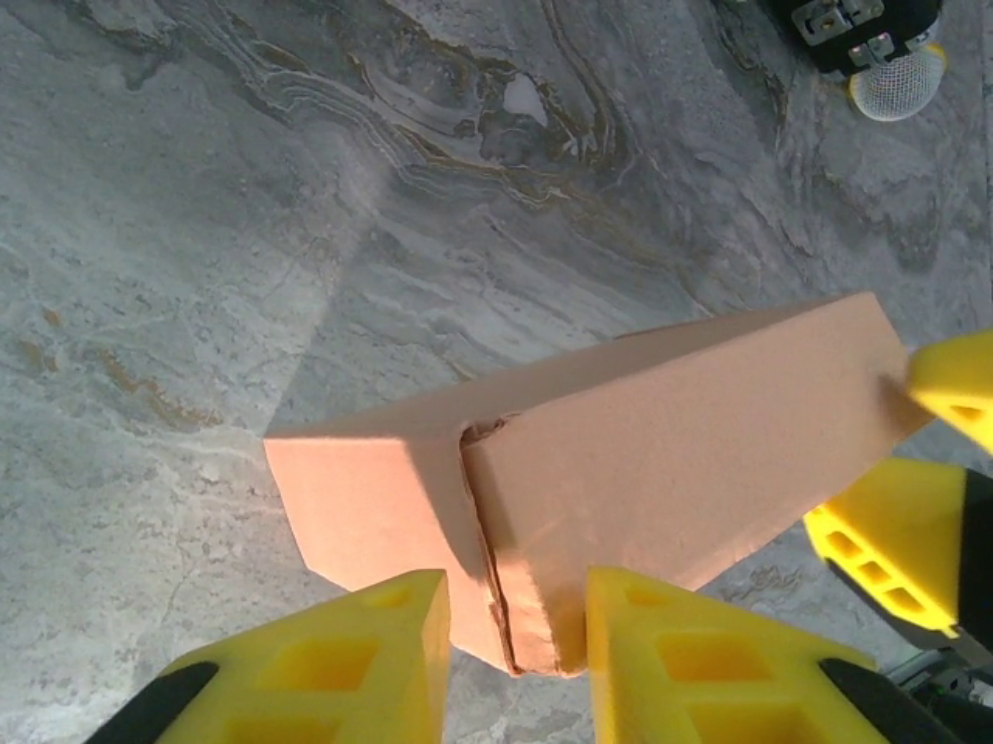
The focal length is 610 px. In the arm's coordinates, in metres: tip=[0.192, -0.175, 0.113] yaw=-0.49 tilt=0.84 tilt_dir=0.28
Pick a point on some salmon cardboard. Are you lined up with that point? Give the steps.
Salmon cardboard: at (653, 453)
Where the gripper would land if lowered vertically: (489, 593)
Error right in the image ≈ 0.033 m
Error up in the image ≈ 0.022 m
Image right, in the arm's axes = (cos(yaw), sin(yaw)) = (cos(-0.49), sin(-0.49)) = (0.882, -0.471)
Image up, in the arm's axes = (-sin(yaw), cos(yaw)) = (0.471, 0.882)
Move = error right × image right + error up × image up = 0.033 × (0.882, -0.471) + 0.022 × (0.471, 0.882) = (0.039, 0.004) m
Target = tip + move = (0.192, -0.175) + (0.039, 0.004) = (0.231, -0.171) m
Distance to move = √(0.039² + 0.004²) = 0.039 m
Lined up (within 0.02 m)? 0.039 ≥ 0.02, so no
